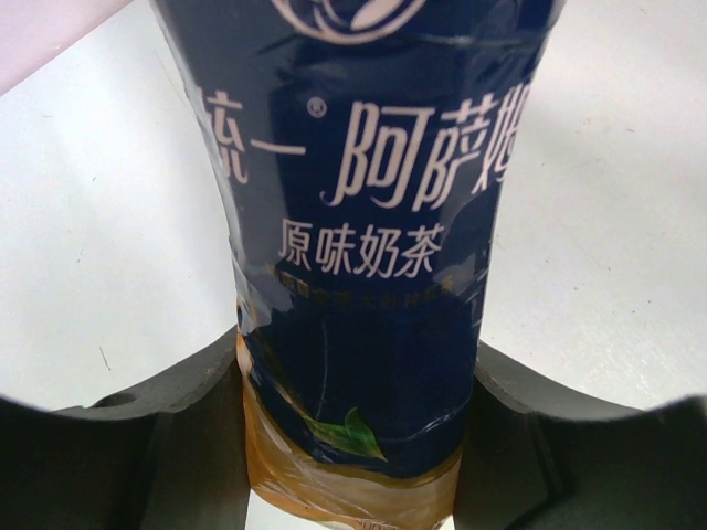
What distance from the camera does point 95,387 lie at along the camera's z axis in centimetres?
37.5

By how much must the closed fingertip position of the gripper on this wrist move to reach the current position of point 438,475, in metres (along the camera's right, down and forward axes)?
(0.020, 0.029, -0.053)

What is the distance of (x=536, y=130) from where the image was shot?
0.35 metres

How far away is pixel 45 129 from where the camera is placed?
1.594 ft

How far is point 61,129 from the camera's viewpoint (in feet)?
1.58

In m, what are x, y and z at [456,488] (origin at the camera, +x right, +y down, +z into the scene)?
(0.024, 0.052, 0.102)

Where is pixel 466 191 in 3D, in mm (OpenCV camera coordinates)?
(16, -11, 63)

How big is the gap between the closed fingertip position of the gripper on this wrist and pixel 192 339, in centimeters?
26.2

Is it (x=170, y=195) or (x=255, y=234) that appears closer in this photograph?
(x=255, y=234)

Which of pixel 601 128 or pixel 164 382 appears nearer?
pixel 164 382

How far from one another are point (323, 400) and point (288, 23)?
0.202ft

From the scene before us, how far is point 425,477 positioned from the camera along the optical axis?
94mm

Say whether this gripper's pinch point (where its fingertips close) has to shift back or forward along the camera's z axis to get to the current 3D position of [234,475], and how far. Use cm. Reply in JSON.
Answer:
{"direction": "back", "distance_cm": 5.3}

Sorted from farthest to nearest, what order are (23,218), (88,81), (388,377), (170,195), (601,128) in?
(88,81), (23,218), (170,195), (601,128), (388,377)

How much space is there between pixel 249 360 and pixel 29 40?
61.2 cm

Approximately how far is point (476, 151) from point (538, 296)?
28.4 cm

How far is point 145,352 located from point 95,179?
0.20 m

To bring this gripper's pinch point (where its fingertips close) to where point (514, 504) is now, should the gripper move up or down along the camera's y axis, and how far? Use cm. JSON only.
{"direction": "down", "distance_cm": 2.1}

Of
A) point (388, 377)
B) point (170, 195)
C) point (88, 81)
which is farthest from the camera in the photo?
point (88, 81)

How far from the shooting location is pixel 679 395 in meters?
0.28

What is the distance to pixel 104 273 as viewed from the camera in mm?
409

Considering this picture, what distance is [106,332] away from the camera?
0.39 meters

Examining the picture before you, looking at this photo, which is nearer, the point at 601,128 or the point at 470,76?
the point at 470,76

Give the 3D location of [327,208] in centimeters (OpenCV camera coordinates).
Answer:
(-0.4, -0.8, 6.1)

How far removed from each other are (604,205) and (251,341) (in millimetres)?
322

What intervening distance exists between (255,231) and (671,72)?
41.1 centimetres

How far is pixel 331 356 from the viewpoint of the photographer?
0.07m
